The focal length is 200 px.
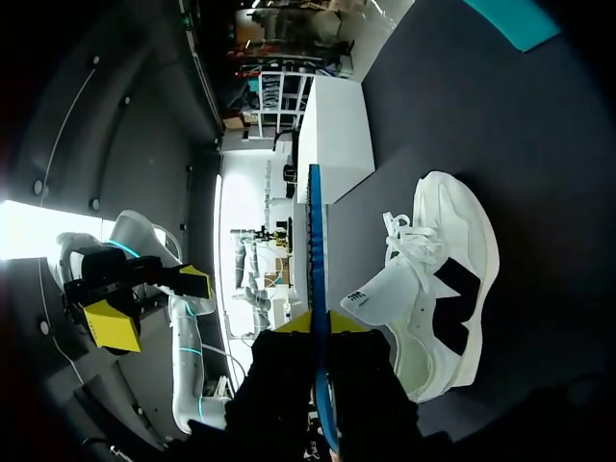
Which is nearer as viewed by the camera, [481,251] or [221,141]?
[481,251]

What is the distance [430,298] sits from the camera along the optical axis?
168 millimetres

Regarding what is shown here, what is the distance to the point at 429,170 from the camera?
27.3 centimetres

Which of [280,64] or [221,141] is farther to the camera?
[221,141]

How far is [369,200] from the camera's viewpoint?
1.621 ft

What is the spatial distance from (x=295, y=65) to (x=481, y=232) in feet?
11.123

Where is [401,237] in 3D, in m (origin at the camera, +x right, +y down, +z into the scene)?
(0.089, 0.000, 0.214)

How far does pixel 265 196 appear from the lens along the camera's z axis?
4.128 meters

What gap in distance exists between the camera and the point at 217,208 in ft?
14.223

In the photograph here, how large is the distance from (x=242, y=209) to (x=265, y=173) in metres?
0.979

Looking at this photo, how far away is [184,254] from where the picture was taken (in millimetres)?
3950

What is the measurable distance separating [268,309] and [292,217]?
2.480m

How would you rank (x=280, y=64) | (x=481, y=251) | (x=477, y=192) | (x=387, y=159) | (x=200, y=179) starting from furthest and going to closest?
(x=200, y=179) > (x=280, y=64) > (x=387, y=159) > (x=477, y=192) > (x=481, y=251)

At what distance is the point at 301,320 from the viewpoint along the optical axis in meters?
0.089

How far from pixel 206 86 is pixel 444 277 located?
14.852 feet

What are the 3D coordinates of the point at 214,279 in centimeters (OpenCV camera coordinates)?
(-260.3, 103.2, 432.5)

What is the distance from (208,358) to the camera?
394.3cm
